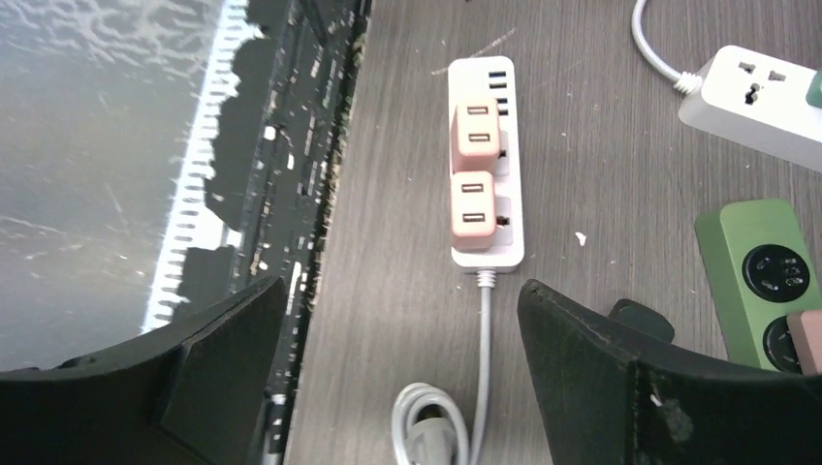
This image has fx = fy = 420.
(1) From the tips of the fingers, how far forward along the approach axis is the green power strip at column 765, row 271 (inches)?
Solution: 2.6
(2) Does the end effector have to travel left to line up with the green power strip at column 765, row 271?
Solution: no
